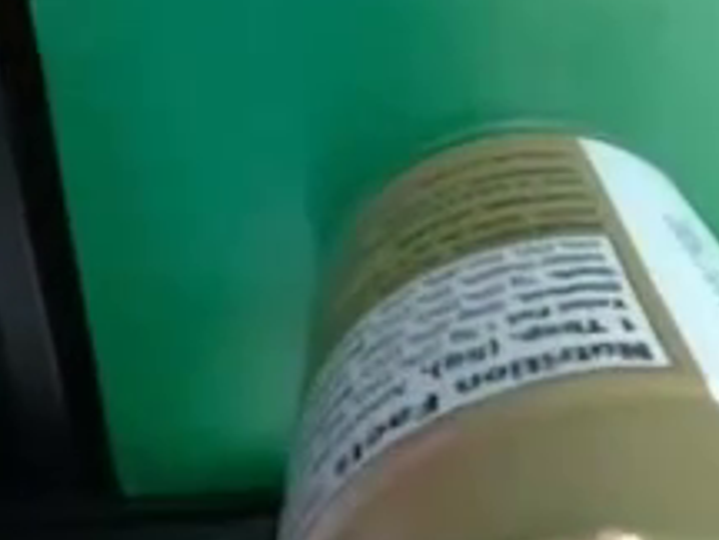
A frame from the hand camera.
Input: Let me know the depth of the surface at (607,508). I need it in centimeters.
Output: About 6.4 centimeters.
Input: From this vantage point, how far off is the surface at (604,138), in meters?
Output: The depth is 0.149 meters.
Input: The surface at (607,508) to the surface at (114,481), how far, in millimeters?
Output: Estimated: 119 millimeters.
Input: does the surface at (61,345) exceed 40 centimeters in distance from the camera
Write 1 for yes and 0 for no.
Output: 0
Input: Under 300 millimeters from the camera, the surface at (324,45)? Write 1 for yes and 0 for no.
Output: 1
